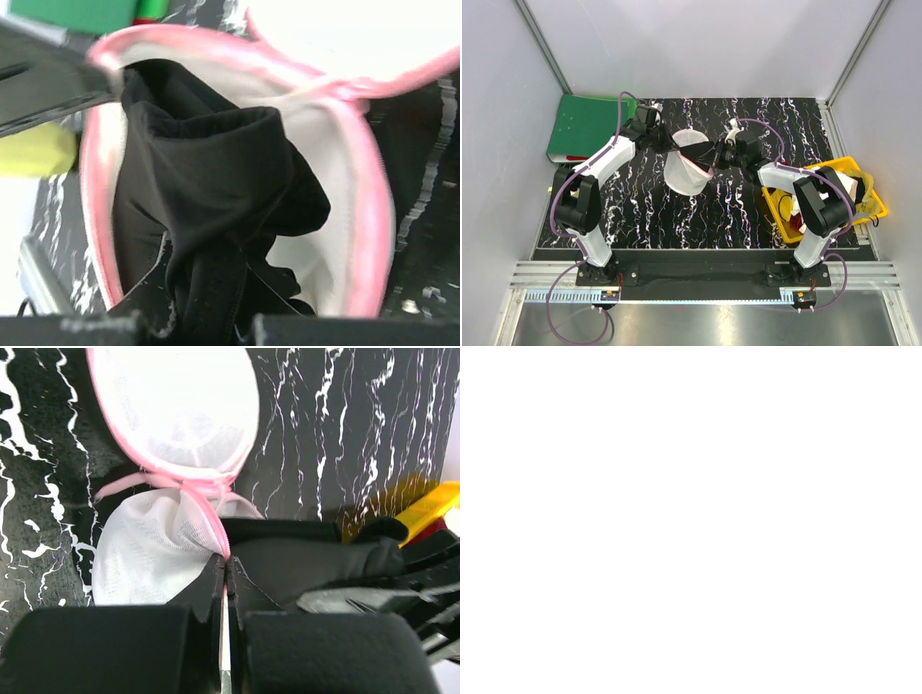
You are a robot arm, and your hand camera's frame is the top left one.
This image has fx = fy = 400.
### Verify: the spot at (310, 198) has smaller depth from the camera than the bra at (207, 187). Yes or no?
no

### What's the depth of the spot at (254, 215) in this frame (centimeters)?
10.3cm

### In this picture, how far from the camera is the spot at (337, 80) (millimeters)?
196mm

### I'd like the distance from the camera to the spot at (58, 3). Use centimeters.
48.9cm

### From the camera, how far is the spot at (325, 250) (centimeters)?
19.3cm

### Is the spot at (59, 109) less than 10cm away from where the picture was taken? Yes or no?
no

